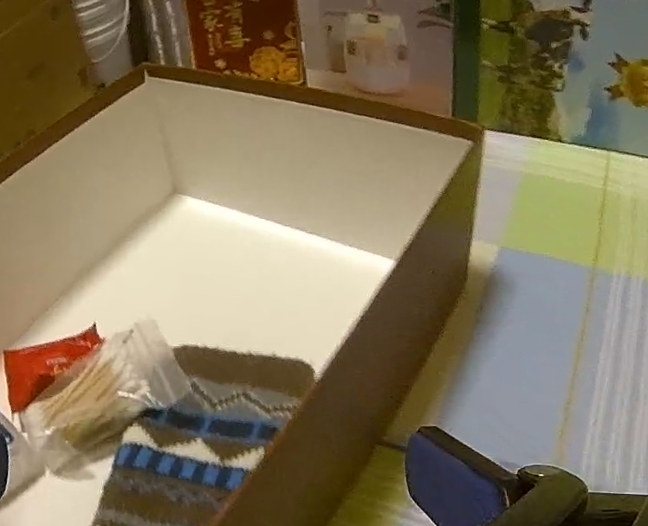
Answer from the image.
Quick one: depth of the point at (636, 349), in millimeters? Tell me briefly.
From where the picture was taken, the point at (636, 349) is about 368 millimetres away.
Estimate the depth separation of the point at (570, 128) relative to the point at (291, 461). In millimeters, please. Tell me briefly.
The extra depth of the point at (570, 128) over the point at (291, 461) is 304 millimetres.
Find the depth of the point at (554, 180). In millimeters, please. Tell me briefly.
The point at (554, 180) sits 496 millimetres from the camera.
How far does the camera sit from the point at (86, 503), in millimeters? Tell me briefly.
Seen from the camera, the point at (86, 503) lies at a depth of 305 millimetres.
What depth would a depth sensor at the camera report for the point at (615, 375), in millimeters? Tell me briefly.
The estimated depth of the point at (615, 375) from the camera is 356 millimetres.
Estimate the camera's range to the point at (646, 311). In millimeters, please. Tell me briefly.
The point at (646, 311) appears at a camera distance of 389 millimetres.
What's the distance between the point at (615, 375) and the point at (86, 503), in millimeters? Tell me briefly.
Taking depth into account, the point at (615, 375) and the point at (86, 503) are 308 millimetres apart.
